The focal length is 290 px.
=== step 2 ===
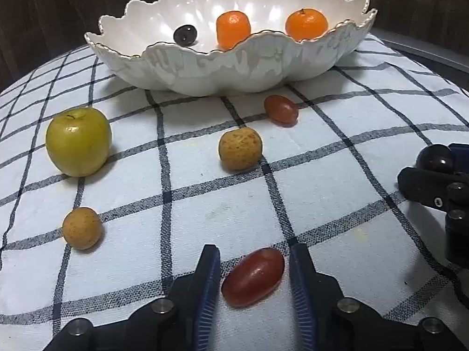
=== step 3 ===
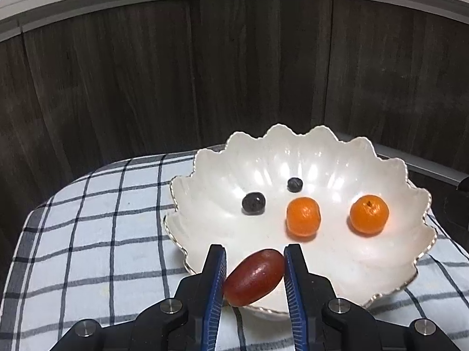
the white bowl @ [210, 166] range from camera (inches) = 14.1
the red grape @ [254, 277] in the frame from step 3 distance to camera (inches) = 4.2
